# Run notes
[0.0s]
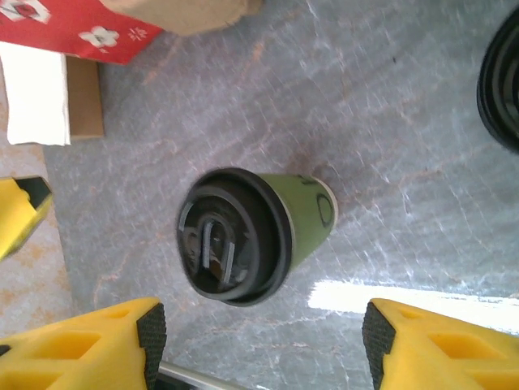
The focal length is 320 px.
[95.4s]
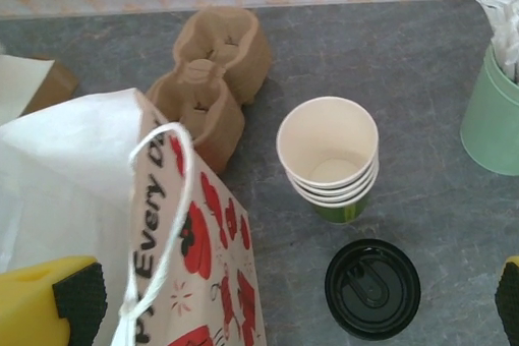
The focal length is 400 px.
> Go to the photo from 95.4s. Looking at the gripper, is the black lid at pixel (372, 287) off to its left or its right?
right
